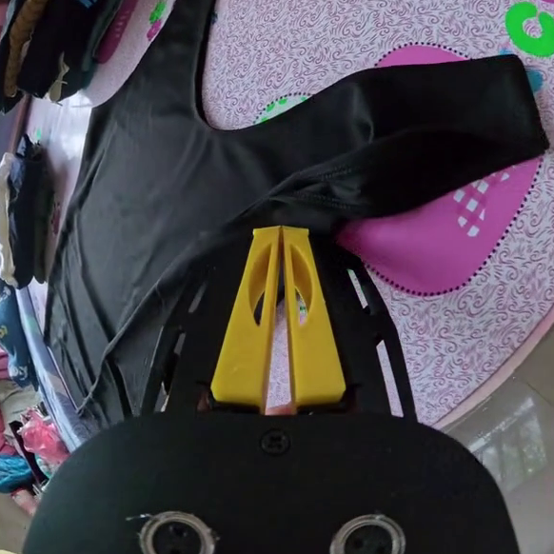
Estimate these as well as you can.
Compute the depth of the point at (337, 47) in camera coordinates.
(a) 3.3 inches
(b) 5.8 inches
b
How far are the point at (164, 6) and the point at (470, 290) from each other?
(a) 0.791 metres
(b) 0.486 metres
b
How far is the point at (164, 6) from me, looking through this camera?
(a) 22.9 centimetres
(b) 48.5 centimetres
a
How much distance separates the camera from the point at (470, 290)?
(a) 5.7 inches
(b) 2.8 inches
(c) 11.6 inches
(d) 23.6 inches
a
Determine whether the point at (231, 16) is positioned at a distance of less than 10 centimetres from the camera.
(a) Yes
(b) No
b
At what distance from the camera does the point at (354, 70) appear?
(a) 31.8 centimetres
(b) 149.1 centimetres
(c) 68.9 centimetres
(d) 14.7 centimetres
d
